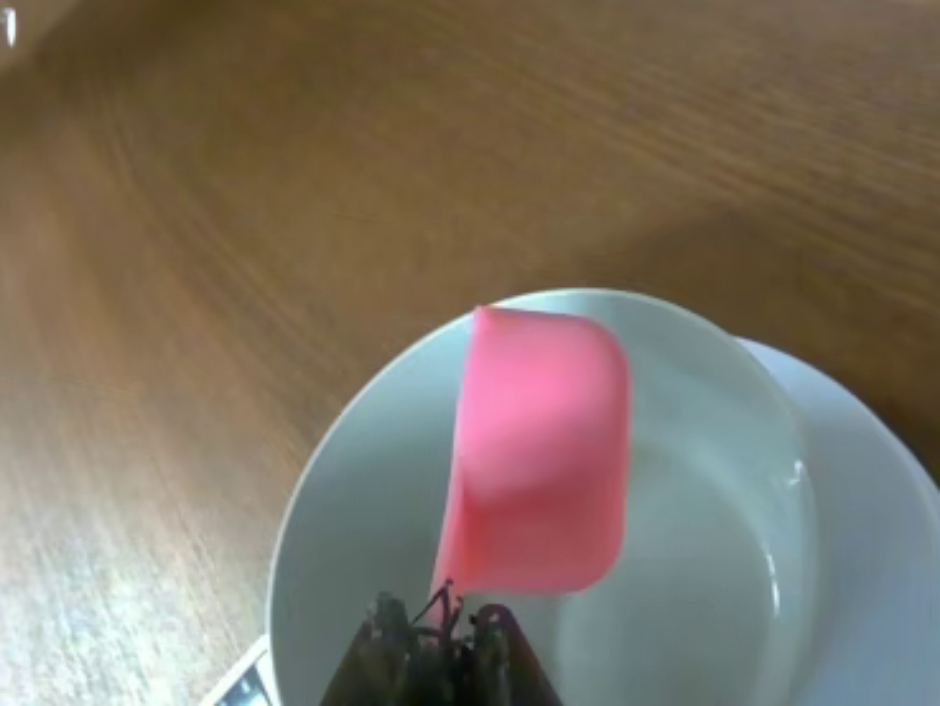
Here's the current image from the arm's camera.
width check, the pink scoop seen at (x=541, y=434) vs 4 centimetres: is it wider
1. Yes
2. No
2
